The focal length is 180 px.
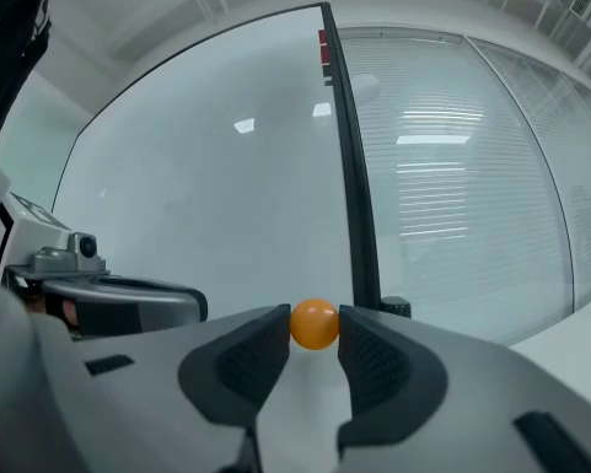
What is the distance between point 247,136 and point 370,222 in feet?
0.564

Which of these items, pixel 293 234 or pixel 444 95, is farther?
pixel 444 95

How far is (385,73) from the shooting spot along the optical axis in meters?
0.582

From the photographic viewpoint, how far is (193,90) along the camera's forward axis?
0.264m

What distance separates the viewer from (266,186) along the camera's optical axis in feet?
0.603

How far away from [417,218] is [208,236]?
0.479 meters

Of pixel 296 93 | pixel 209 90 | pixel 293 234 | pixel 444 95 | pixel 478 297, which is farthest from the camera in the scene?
pixel 444 95

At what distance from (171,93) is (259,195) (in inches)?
13.66

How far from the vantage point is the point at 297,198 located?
6.75 inches

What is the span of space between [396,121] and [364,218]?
1.881 ft

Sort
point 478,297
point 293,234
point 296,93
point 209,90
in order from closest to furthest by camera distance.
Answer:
point 293,234
point 296,93
point 209,90
point 478,297

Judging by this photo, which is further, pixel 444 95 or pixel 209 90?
pixel 444 95

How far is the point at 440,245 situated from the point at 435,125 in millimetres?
423

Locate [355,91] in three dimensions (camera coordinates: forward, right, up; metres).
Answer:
(0.185, 0.074, 0.183)

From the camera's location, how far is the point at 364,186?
0.483 ft

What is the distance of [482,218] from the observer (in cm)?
36.6

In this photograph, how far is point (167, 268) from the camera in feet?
0.674

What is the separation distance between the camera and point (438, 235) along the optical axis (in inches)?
15.79

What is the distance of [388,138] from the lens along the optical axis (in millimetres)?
483

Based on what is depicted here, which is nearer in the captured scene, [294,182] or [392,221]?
[294,182]

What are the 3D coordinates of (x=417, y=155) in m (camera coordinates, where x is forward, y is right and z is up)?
(0.458, 0.367, 0.241)

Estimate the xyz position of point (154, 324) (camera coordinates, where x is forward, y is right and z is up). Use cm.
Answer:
(9.4, -8.4, -5.4)

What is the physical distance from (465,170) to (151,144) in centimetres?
77.9
